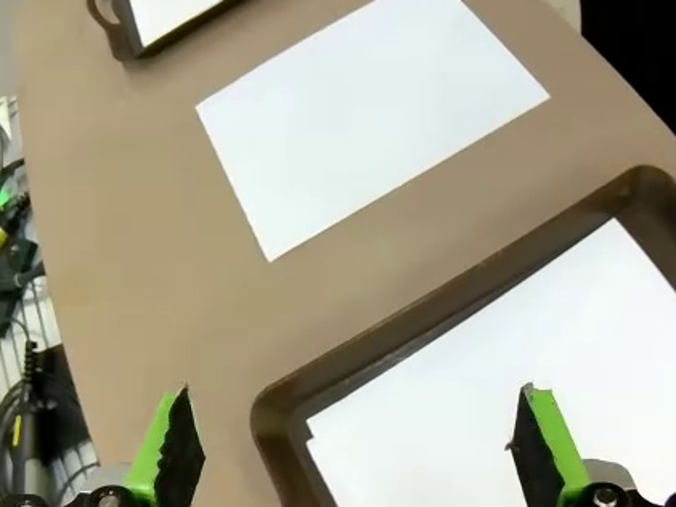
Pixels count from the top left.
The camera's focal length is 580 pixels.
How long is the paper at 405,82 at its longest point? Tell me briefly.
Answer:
0.294 m end to end.
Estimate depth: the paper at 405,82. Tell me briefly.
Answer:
0.545 m, roughly.
